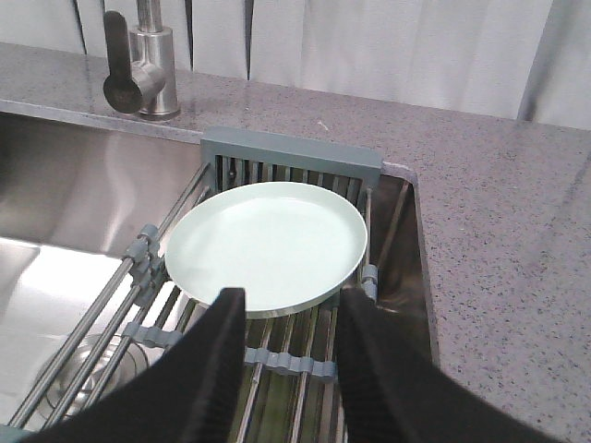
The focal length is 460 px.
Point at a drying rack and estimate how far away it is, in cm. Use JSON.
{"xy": [291, 161], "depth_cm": 48.4}
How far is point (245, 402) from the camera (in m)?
0.33
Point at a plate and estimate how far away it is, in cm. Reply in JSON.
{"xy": [268, 241], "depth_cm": 44.1}
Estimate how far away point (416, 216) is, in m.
0.42
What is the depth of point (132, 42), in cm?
47.7
